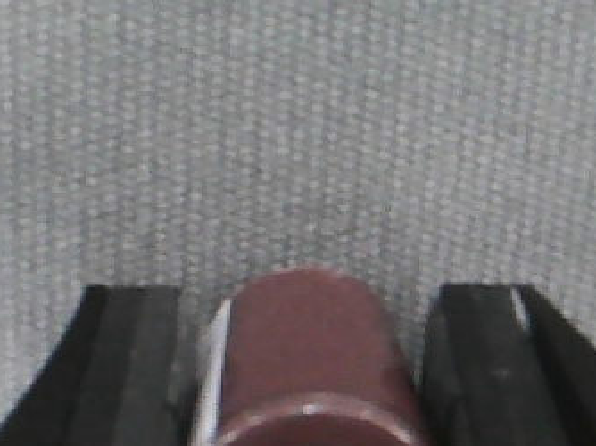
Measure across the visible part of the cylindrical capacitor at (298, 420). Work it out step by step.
Physical span ≈ 2.4 cm
Edge pixels: (195, 420), (422, 420)
Span in the image = 422 - 195 = 227 px
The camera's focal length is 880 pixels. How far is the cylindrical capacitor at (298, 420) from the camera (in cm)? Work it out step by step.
Depth = focal length × physical span / span in the image = 880 × 2.4 / 227 = 9.3 cm
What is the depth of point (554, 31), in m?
0.13
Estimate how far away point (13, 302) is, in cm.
13.0
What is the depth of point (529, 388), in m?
0.10
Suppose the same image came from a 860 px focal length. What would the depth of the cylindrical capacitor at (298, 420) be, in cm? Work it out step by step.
Depth = focal length × physical span / span in the image = 860 × 2.4 / 227 = 9.1 cm
